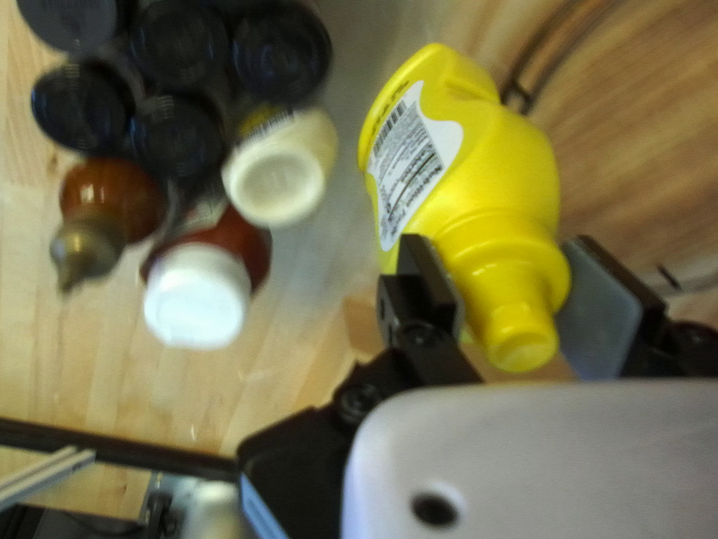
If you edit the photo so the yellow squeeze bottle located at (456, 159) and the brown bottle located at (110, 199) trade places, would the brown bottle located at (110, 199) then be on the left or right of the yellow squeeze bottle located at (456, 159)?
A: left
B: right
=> B
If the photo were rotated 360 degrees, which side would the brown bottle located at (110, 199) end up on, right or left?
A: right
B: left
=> B
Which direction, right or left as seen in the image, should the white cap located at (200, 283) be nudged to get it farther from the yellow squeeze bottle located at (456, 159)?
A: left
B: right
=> A
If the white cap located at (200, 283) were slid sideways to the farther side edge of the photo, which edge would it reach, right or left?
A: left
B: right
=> B
